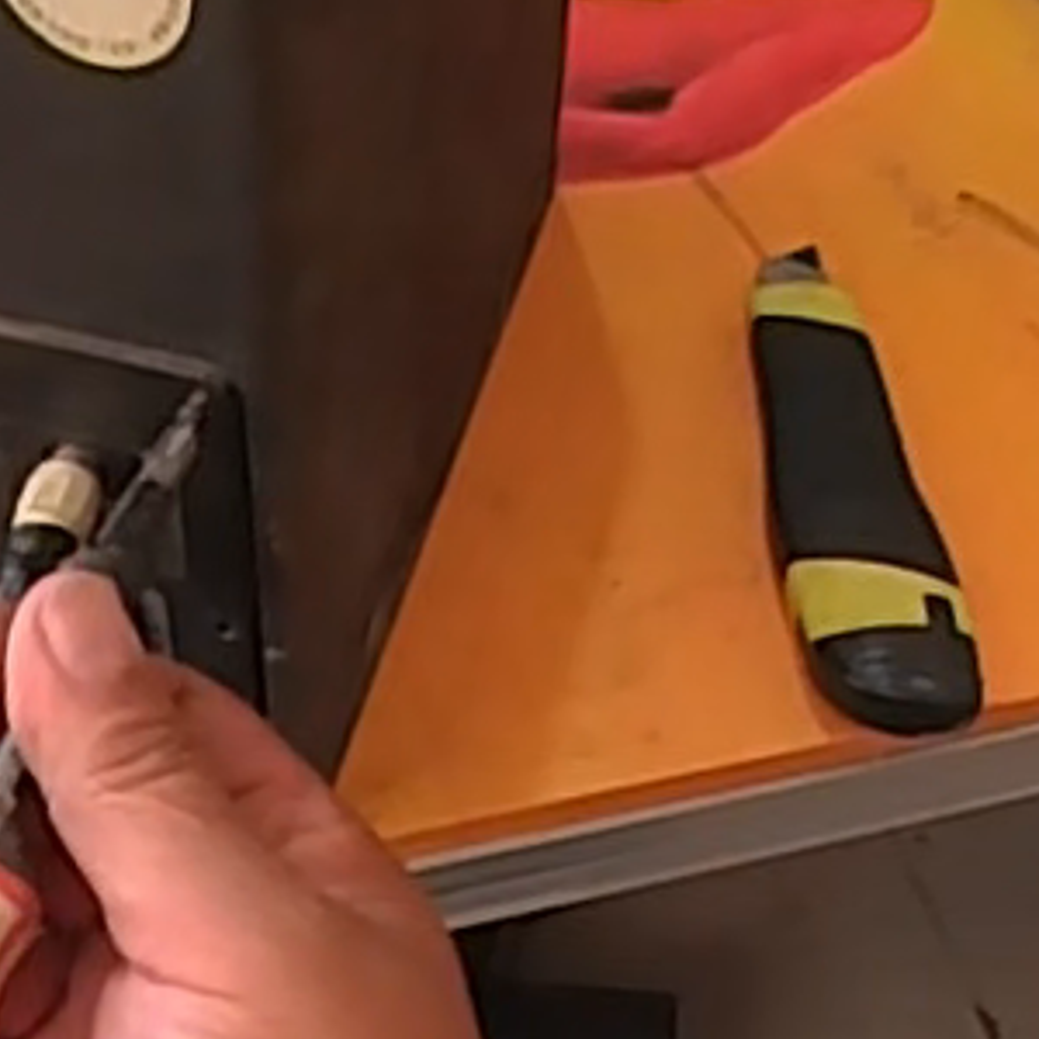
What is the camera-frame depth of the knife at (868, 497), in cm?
50.1
